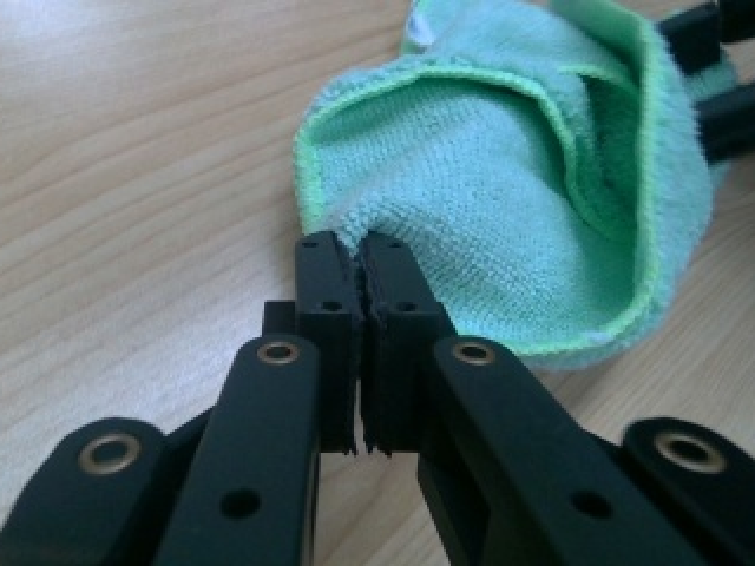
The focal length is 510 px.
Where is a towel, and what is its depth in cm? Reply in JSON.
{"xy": [503, 149], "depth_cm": 14.1}
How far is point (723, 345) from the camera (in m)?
0.165
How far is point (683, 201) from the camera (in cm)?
12.0
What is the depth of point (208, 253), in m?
0.148
